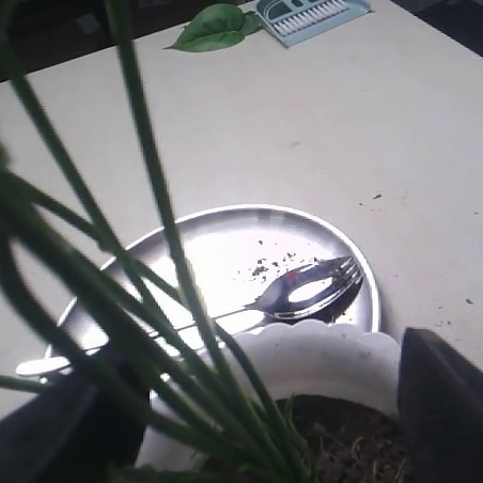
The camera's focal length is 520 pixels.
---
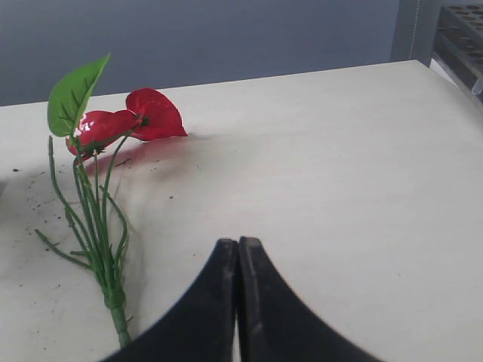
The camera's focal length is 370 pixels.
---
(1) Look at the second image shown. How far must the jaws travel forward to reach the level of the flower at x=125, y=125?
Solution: 343 millimeters.
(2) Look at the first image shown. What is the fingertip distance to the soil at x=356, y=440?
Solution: 91 millimeters.
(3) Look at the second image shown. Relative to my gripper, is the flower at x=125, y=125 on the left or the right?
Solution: Left.
